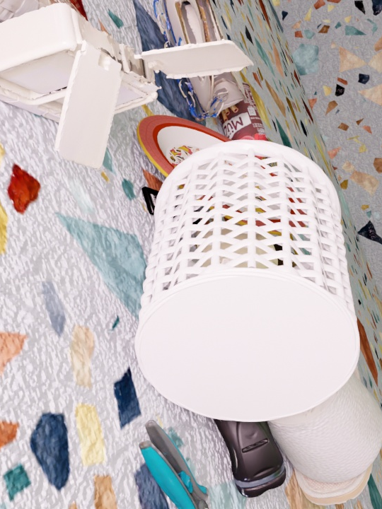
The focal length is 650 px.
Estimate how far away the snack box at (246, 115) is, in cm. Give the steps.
Opposite edges: (243, 83), (264, 140)
Actual span parallel to the image plane: about 10.3 cm
Span in pixels = sqrt((264 - 243)^2 + (140 - 83)^2) = 61 px
Distance from the camera = focal length * actual span / span in pixels = 650 * 10.3 / 61 = 109.8 cm
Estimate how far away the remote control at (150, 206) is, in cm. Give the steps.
Opposite edges: (141, 187), (196, 224)
Actual span parallel to the image plane: about 7.6 cm
Span in pixels = sqrt((196 - 141)^2 + (224 - 187)^2) = 66 px
Distance from the camera = focal length * actual span / span in pixels = 650 * 7.6 / 66 = 74.8 cm
